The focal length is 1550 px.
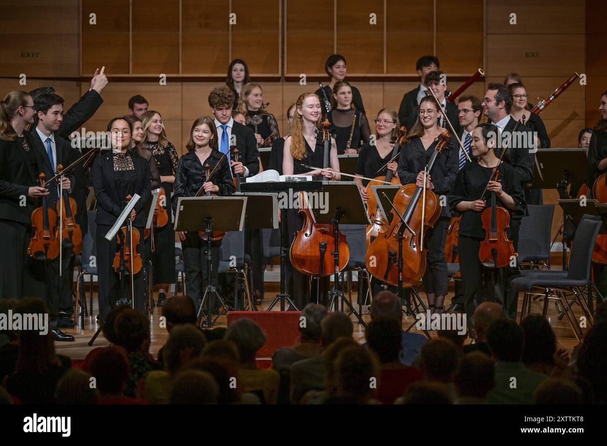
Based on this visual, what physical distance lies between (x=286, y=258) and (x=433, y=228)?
1011 mm

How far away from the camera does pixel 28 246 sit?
953cm

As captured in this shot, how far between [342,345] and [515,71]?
41.7 ft

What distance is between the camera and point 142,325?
6.17 metres

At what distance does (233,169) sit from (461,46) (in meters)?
7.66

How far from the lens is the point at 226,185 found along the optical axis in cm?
1072

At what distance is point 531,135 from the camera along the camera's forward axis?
1016 cm

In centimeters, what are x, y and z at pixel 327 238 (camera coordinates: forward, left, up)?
(981, -15, -10)

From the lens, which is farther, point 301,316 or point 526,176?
point 526,176

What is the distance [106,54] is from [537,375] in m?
13.1

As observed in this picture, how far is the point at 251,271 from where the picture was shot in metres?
11.4

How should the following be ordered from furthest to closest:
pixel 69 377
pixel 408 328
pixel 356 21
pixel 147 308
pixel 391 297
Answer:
pixel 356 21
pixel 147 308
pixel 408 328
pixel 391 297
pixel 69 377

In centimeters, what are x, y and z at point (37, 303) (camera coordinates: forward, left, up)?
(689, 119, -36)

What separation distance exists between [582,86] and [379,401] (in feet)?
42.9

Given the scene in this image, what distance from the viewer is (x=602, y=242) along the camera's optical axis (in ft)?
34.3

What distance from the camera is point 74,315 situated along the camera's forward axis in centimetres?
1170

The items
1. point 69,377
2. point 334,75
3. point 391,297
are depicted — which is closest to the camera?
point 69,377

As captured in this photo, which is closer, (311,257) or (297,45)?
(311,257)

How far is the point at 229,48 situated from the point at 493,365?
1305 cm

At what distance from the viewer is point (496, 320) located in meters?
5.88

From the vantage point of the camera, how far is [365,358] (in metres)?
5.07

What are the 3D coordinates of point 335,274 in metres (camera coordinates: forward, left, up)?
(9.61, -0.20, -0.32)

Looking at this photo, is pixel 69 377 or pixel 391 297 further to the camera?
pixel 391 297
